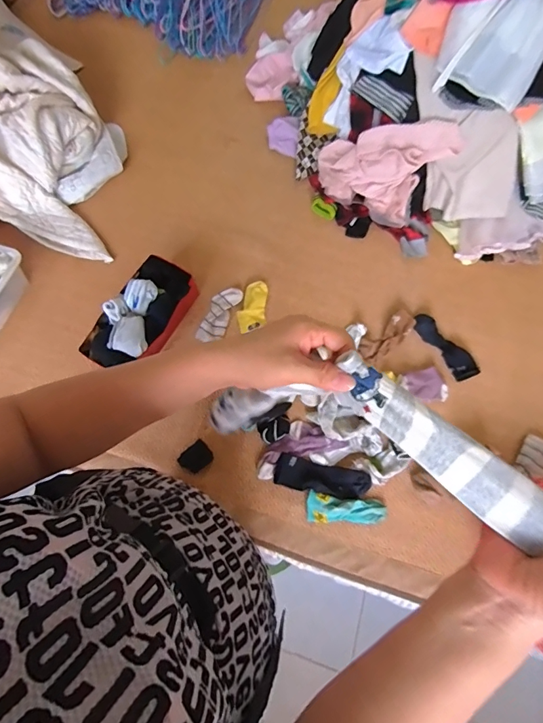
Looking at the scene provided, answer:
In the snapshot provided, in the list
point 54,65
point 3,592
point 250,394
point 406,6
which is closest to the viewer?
point 3,592

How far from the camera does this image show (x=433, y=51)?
2.885 ft

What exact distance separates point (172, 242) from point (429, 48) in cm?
77.0

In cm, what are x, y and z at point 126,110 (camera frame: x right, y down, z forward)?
(-44.1, -76.4, 114.8)

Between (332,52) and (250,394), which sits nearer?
(250,394)

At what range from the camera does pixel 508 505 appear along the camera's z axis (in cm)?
32.6

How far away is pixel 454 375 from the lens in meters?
0.947

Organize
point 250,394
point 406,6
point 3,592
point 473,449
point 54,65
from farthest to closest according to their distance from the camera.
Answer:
point 54,65
point 406,6
point 250,394
point 473,449
point 3,592

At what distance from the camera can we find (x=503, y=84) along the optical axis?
0.824 m

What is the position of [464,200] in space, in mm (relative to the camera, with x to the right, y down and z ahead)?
(474, -397, 977)

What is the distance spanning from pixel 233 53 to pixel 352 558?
1.455 metres

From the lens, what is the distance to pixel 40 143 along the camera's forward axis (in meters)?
0.971

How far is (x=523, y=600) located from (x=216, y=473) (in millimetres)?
655

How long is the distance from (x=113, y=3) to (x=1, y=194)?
2.649 feet

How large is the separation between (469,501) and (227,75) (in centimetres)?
135.2

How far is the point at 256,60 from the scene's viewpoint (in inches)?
45.95

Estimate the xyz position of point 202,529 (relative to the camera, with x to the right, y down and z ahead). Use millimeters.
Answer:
(-73, 172, 434)

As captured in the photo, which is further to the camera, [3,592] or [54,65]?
[54,65]

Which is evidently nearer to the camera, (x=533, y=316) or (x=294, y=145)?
(x=533, y=316)

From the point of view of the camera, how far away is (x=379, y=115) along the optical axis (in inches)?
38.72

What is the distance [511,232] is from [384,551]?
80.3 cm

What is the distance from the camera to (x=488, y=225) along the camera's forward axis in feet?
3.259

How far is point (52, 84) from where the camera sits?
995 millimetres
